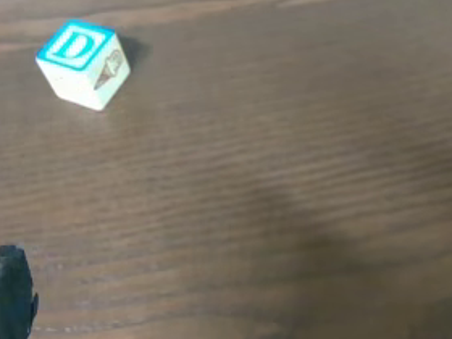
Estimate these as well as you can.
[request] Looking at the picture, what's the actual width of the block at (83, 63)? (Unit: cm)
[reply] 4.5 centimetres
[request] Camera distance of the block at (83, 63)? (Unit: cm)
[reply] 25.2 centimetres
